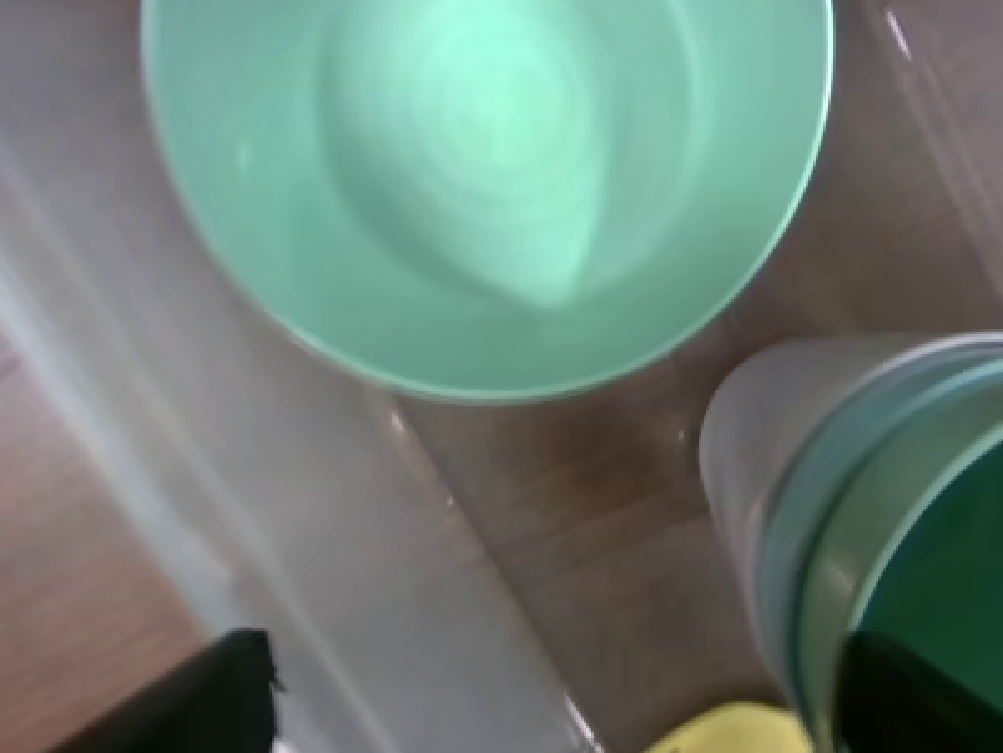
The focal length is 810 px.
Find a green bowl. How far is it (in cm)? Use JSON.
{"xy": [490, 120], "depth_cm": 18.9}
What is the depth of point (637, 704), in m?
0.232
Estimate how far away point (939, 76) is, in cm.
20.0
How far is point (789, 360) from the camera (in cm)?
19.8
